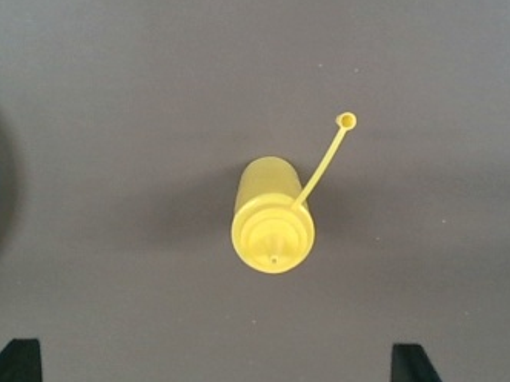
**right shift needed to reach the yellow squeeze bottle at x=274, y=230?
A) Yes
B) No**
A

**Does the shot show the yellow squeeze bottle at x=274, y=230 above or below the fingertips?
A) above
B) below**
A

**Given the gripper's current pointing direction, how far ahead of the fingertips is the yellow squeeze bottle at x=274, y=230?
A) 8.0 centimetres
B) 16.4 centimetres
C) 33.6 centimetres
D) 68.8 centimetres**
B

